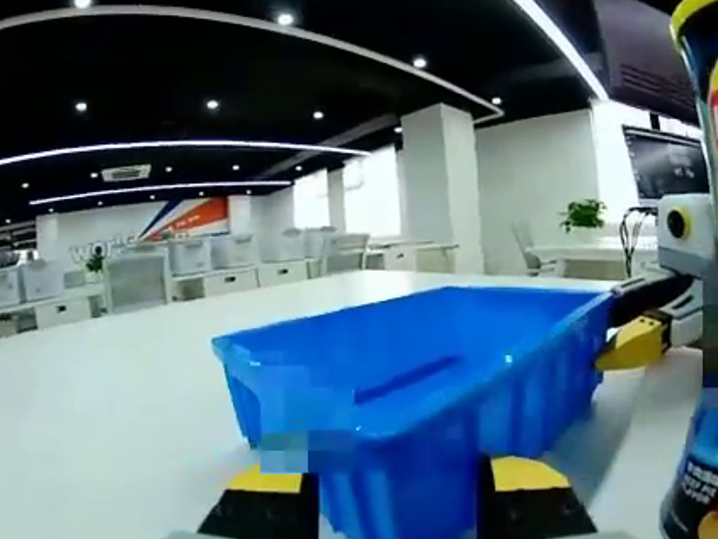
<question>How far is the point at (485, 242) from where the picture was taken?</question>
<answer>17.0 feet</answer>
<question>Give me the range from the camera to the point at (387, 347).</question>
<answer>0.9 feet</answer>
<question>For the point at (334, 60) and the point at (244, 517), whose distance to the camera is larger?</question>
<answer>the point at (334, 60)</answer>
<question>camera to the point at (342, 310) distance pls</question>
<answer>0.9 feet</answer>
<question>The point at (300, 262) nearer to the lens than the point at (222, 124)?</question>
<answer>yep</answer>
